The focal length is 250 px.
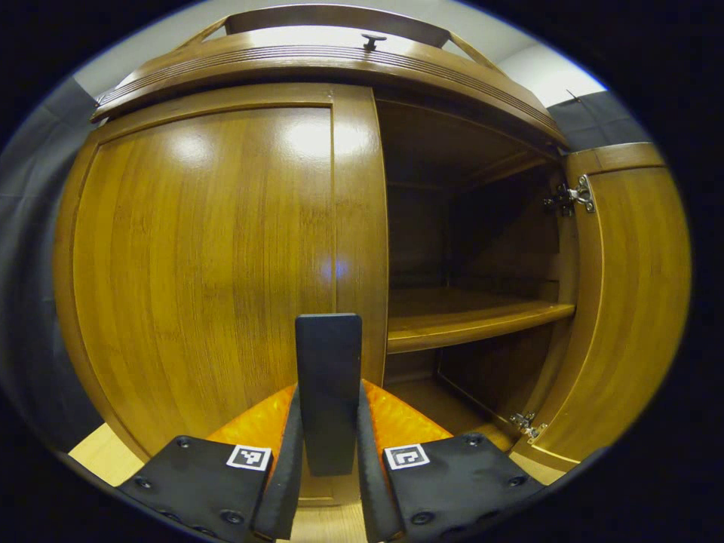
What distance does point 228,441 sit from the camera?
0.207ft

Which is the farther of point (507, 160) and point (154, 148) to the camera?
point (507, 160)

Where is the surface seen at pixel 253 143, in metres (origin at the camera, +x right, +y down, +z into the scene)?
(-0.065, -0.093, 0.121)

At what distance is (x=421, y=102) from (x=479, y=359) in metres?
0.475

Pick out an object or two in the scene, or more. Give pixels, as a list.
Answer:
- shelf (471,317)
- wooden shoe cabinet (313,68)

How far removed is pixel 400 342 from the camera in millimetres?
158

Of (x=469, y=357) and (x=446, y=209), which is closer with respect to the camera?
(x=469, y=357)

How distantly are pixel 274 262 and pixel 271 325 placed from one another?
0.138ft

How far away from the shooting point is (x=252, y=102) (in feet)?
0.373

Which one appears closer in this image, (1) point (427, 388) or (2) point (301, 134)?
(2) point (301, 134)

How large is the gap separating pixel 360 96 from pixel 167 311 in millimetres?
219

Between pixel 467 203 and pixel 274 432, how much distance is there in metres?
0.518

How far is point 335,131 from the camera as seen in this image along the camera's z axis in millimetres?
136

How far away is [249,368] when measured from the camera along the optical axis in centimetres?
12.6

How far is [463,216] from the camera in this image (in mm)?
477

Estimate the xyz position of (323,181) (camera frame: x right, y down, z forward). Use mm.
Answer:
(-22, -63, 138)

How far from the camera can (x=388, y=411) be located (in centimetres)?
10.1

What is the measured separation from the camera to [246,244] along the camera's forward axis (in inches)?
4.91
